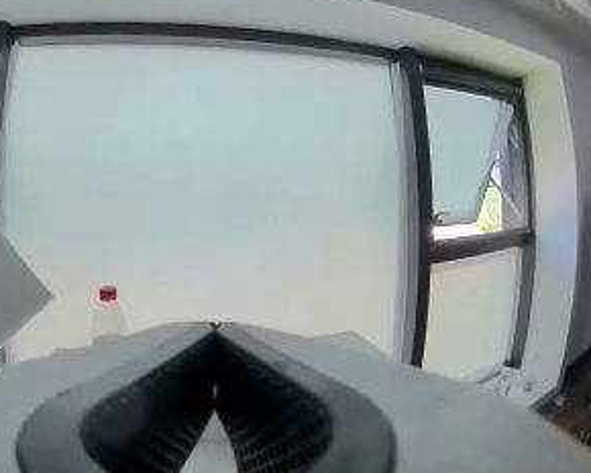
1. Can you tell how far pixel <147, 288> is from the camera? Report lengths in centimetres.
Roughly 101.6 cm.
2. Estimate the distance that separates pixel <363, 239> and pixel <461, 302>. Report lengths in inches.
Estimated: 28.3 in.
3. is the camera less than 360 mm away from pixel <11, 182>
No.
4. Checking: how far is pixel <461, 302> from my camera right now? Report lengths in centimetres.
About 160.3 cm.
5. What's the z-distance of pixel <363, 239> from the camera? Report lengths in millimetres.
It's about 1333 mm away.
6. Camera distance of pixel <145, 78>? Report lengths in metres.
The depth is 0.909 m.
